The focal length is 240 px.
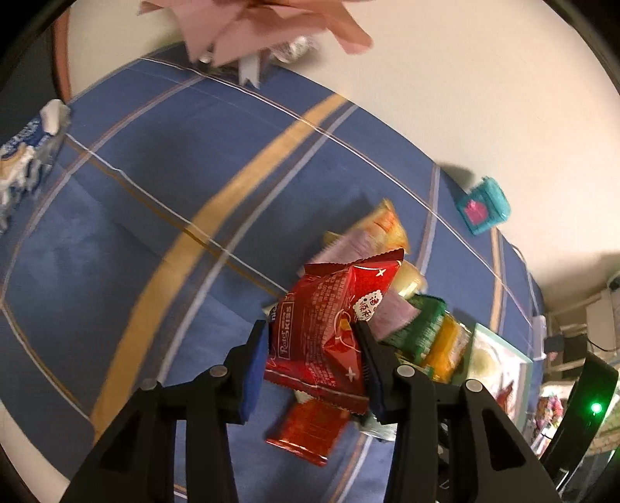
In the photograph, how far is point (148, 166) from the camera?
0.640 feet

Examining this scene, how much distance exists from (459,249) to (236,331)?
346 mm

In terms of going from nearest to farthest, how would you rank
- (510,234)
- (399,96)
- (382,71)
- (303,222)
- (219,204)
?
(219,204)
(303,222)
(382,71)
(399,96)
(510,234)

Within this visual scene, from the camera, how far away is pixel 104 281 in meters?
0.149

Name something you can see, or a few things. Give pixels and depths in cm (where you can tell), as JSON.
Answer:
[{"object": "blue-white packet", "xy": [27, 155]}, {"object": "red snack packet", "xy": [329, 321], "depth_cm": 10.0}]

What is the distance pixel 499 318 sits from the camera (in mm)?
326

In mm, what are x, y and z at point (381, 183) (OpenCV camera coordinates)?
(100, -114, 305)

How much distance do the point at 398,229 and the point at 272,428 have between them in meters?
0.231

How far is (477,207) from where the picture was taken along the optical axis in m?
0.336

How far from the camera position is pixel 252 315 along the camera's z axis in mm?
191

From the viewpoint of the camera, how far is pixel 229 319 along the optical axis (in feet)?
0.602

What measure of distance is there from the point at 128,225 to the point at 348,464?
1.013ft

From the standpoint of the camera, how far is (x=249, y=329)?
187mm

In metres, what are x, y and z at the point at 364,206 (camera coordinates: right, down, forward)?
(0.066, -0.072, 0.278)

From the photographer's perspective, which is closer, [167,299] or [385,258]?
[385,258]

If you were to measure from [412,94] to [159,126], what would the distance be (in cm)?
40.5

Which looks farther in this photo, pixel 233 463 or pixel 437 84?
pixel 437 84

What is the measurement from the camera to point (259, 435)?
0.158m
